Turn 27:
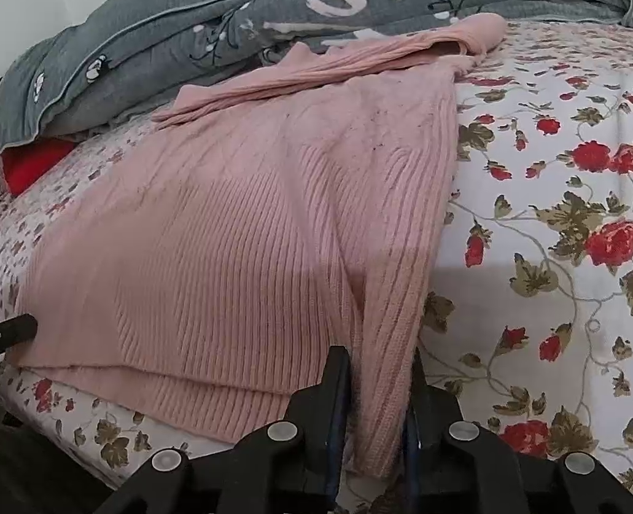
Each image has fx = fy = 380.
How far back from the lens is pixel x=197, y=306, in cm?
15.0
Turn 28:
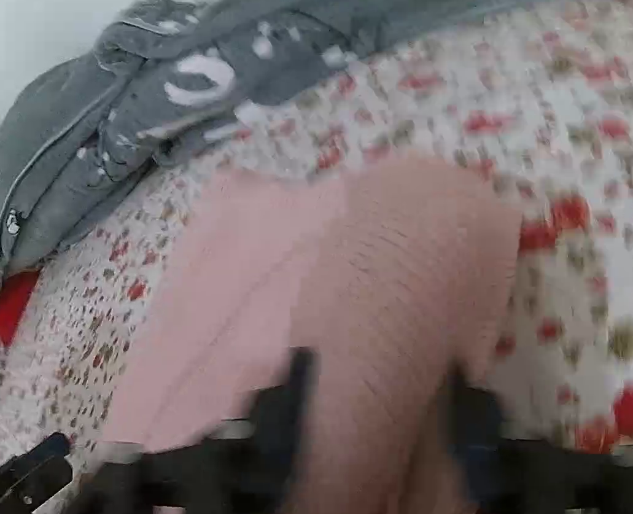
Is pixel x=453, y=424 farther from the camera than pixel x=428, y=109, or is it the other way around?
pixel x=428, y=109
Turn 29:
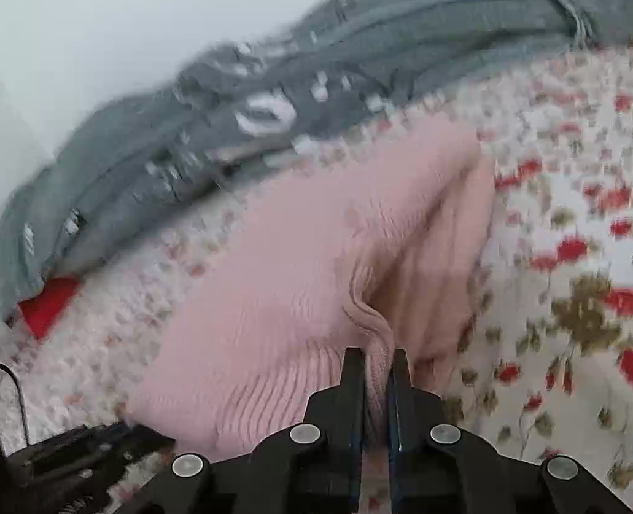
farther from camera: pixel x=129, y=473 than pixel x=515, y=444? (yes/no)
Yes
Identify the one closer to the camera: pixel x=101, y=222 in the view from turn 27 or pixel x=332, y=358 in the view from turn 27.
pixel x=332, y=358 in the view from turn 27
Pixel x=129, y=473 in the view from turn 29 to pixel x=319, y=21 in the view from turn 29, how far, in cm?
67.3
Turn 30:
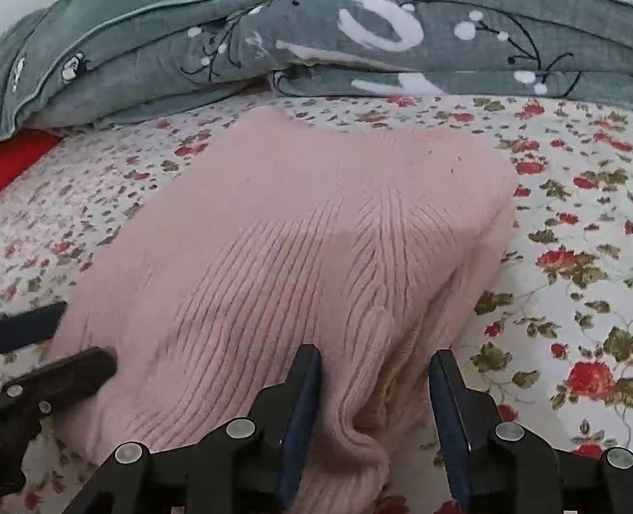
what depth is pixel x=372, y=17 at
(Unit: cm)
35.2
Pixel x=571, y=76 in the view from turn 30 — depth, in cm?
29.7
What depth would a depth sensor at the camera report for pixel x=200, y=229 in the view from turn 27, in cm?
17.1
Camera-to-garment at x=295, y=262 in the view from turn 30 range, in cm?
14.1
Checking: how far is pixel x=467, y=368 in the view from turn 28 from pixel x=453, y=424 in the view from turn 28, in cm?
2.5
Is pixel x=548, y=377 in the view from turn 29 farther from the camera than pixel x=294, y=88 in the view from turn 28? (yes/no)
No
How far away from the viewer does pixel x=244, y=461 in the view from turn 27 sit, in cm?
6.9
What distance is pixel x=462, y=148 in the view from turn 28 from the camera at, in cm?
21.0
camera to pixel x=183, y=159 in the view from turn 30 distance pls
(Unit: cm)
40.0
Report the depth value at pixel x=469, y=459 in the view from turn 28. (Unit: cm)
6.9
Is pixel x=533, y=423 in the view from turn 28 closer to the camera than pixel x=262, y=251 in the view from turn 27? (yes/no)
Yes
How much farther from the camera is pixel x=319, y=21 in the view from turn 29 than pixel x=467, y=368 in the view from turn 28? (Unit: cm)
46.0
